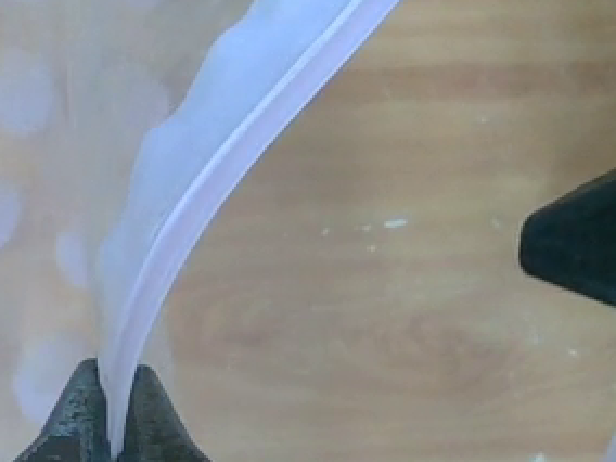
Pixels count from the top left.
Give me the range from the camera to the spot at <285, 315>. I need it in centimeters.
34.0 cm.
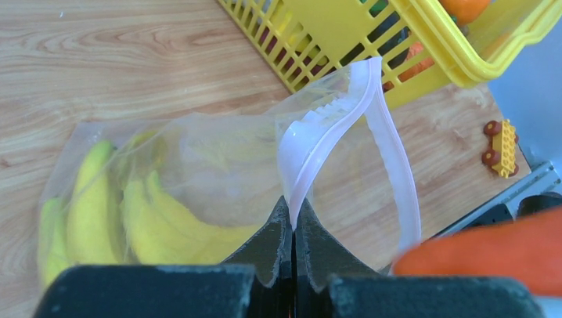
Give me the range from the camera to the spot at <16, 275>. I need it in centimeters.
29.4 cm.
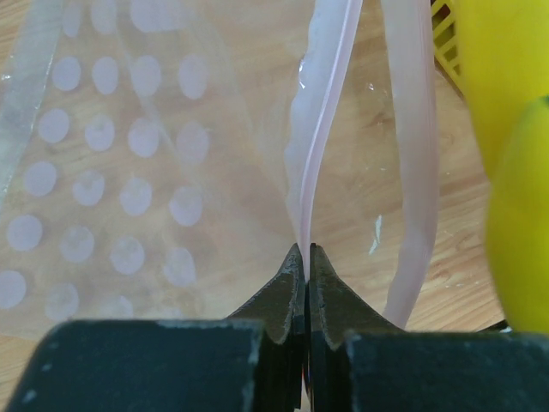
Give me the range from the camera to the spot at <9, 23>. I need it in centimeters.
30.1 cm.
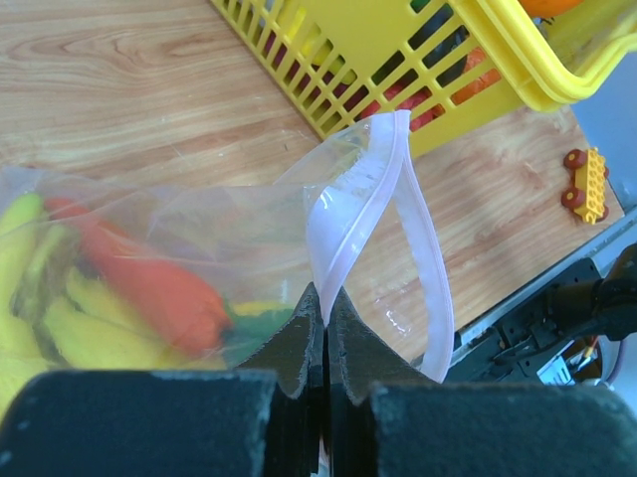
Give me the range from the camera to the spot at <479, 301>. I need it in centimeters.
46.9 cm.
